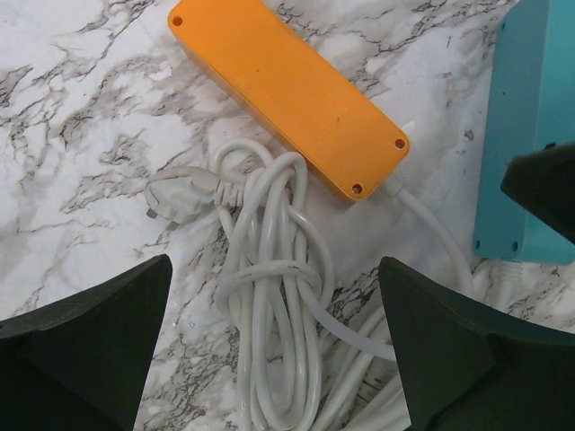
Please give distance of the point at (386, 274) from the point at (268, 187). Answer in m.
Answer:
It comes to 0.079 meters.
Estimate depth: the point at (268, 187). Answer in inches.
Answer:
Roughly 7.3 inches.
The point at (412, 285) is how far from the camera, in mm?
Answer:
110 millimeters.
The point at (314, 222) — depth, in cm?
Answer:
Its depth is about 23.1 centimeters.
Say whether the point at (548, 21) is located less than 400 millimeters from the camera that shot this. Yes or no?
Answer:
Yes.
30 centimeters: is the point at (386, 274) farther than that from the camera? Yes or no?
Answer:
No.
